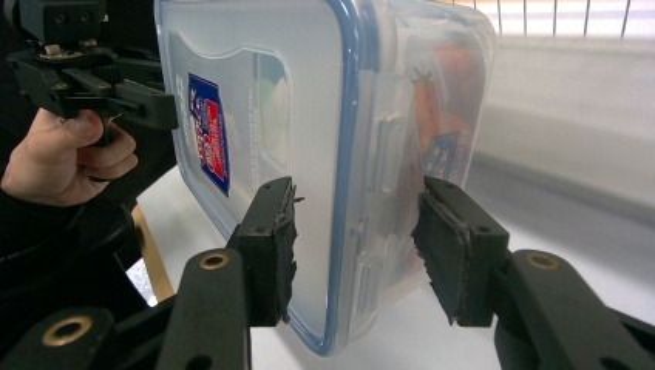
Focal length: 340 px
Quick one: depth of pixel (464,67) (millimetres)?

That's 108 millimetres.

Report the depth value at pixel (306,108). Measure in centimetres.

About 10.8 centimetres.

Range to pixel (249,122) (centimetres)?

Approximately 16.7 centimetres.

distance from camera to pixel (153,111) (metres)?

0.216 metres from the camera.

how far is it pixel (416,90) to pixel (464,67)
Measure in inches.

Best guess: 1.0 inches.

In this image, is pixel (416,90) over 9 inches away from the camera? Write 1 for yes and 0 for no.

0

